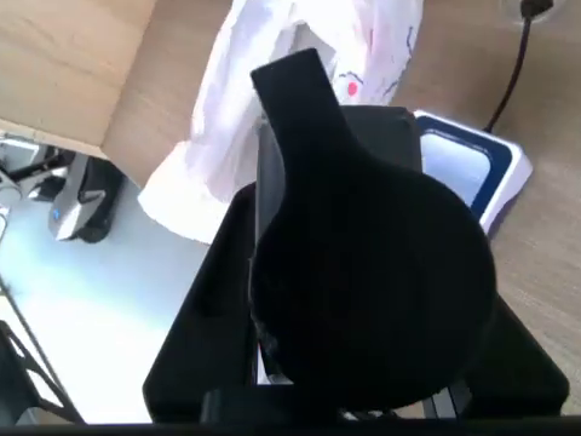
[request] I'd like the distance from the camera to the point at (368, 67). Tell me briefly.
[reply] It's about 33.8 cm away.
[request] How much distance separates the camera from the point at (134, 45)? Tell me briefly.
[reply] The camera is 68.3 cm from the point at (134, 45).
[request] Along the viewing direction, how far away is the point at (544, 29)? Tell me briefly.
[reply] 34.1 cm, roughly.
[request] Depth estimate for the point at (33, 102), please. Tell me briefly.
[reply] 62.4 cm or so.
